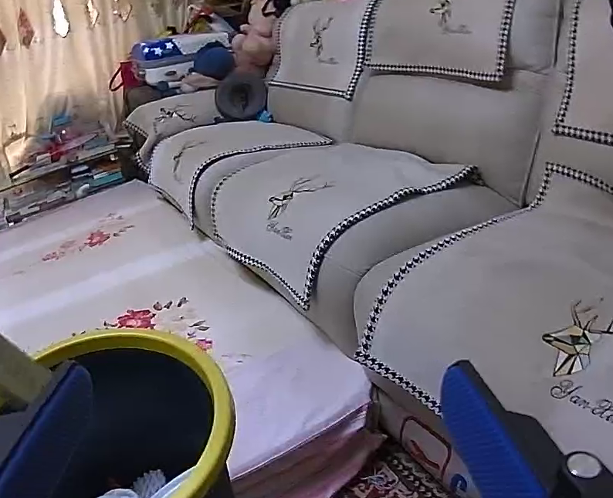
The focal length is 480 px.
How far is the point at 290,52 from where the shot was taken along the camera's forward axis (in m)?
1.947

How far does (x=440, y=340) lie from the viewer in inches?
27.54

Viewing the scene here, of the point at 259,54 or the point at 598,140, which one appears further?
the point at 259,54

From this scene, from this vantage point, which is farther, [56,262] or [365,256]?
[56,262]

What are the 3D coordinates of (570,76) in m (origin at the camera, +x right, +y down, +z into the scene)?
(0.644, -0.406, 0.959)

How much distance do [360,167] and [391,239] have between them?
354 mm

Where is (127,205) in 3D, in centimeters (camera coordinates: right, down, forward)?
(-82.3, -20.1, 207.7)

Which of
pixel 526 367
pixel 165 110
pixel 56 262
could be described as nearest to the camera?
pixel 526 367

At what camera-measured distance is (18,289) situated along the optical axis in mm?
1478

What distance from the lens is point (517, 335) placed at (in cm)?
63.3

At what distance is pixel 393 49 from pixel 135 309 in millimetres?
1158

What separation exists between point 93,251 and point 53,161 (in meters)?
1.006

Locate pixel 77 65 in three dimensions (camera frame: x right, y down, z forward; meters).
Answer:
(-1.337, -1.096, 2.420)

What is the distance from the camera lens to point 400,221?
98.9 cm

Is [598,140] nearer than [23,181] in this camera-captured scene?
Yes

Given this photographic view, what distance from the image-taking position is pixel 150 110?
6.634ft

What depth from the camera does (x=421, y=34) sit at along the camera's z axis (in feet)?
4.358

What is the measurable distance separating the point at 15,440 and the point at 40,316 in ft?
4.803

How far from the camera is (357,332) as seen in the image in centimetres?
90.3

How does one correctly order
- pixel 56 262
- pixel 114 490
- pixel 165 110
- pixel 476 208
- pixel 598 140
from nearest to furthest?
pixel 114 490
pixel 598 140
pixel 476 208
pixel 56 262
pixel 165 110

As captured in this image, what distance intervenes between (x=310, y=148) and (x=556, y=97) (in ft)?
2.716

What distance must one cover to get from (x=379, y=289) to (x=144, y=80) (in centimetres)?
190.9

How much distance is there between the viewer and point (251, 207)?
1.229 meters
